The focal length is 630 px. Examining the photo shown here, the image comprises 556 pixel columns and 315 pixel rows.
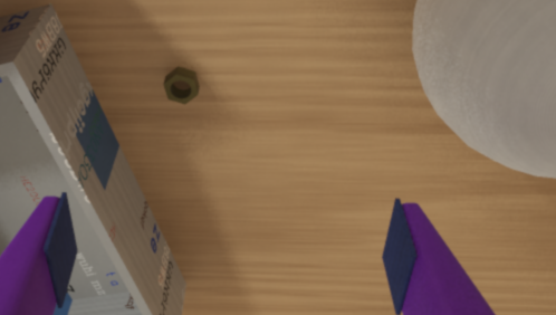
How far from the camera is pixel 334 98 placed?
197 mm

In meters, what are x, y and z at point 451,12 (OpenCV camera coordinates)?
(0.035, -0.030, 0.130)

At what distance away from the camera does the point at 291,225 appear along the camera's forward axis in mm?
231

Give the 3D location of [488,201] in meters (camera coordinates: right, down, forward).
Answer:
(0.072, 0.015, 0.224)

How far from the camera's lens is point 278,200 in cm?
22.4

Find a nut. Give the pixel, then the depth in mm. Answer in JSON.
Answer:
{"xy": [178, 93], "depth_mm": 192}

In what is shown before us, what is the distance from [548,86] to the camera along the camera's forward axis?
0.120 metres

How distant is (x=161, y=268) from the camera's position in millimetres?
227

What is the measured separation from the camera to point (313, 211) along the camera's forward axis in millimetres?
227

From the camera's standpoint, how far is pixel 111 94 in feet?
0.639

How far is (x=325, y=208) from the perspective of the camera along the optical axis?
22.6cm
